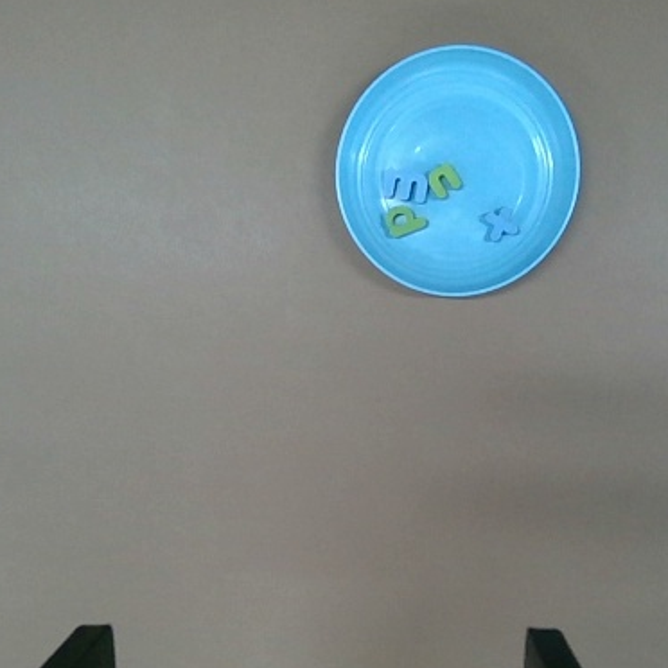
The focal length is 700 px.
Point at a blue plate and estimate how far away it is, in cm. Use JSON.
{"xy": [467, 117], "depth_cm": 58.0}
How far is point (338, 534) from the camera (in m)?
0.65
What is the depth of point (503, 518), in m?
0.64
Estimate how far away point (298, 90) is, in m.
0.59
